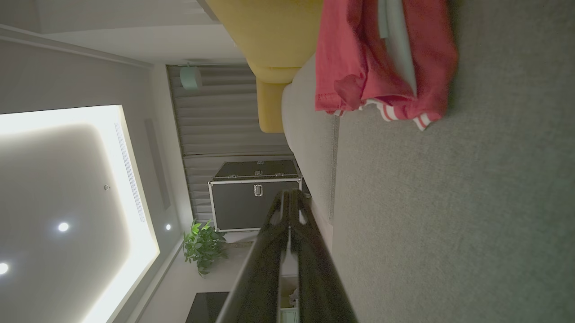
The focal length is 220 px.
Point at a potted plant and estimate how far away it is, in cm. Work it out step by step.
Position in the image: (202, 244)
Edge pixels: (190, 232), (216, 260)
Size in the image = √((216 − 190)² + (260 − 232)²) = 38 px
Actual size ≈ 60.8 cm
Depth = focal length × actual size ÷ size in the image = 220 × 60.8 ÷ 38 = 352.0 cm
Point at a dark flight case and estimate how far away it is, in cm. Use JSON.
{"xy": [255, 195], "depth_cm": 281.2}
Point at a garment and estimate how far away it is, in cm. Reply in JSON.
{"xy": [382, 58], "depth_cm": 14.7}
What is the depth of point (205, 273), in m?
3.28
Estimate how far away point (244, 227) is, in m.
2.96
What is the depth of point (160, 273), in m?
3.26
